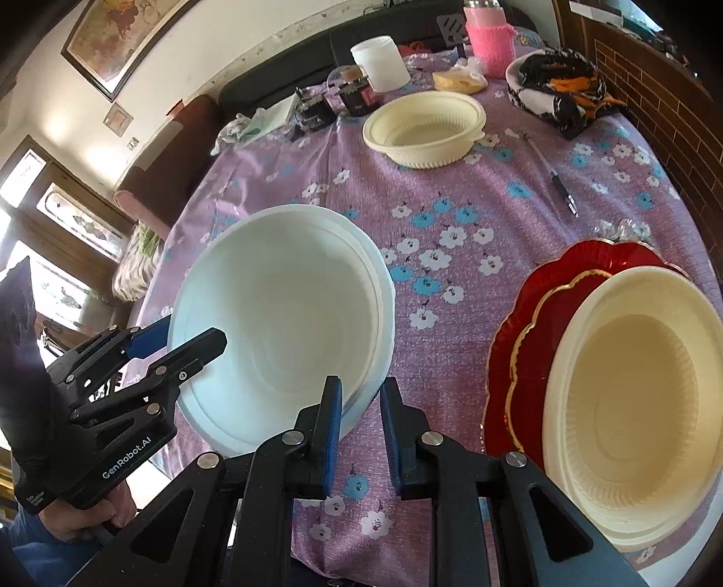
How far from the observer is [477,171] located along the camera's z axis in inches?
9.75

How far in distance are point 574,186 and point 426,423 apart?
276 mm

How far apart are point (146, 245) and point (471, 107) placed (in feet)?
7.447

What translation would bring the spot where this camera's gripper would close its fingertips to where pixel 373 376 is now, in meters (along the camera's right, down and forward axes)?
(0.006, -0.009, -0.012)

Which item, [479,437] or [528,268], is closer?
[479,437]

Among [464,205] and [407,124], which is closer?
[464,205]

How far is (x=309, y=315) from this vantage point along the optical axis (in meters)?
0.185

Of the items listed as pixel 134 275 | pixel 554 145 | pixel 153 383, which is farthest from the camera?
pixel 134 275

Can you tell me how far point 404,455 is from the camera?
0.242ft

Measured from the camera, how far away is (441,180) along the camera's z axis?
0.262m

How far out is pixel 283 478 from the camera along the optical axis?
61 millimetres

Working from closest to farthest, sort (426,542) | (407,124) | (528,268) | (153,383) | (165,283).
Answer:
(153,383)
(426,542)
(528,268)
(407,124)
(165,283)

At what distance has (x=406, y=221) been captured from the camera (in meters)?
0.263

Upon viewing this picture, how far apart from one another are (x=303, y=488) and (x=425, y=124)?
1.316 feet

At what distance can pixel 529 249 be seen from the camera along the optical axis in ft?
0.652

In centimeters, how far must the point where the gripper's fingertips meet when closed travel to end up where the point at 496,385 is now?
7.9

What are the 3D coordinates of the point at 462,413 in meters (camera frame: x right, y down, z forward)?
(0.073, 0.071, 0.175)

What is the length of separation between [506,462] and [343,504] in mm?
159

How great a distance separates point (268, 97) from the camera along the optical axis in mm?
1213

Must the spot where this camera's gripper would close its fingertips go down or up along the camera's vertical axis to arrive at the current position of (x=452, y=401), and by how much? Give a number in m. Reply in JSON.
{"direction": "down", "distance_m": 0.027}

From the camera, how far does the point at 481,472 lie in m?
0.066

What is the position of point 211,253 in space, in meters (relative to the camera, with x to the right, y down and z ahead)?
(-0.099, -0.039, 0.168)

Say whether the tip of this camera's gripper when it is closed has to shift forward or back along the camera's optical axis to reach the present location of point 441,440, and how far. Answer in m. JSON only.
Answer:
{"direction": "back", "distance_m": 0.053}

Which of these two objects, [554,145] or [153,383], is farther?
[554,145]

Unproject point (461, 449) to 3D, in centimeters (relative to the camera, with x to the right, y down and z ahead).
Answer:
(3.1, 4.1, 7.2)

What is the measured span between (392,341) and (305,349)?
7.9 centimetres

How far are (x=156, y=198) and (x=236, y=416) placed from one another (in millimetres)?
1553
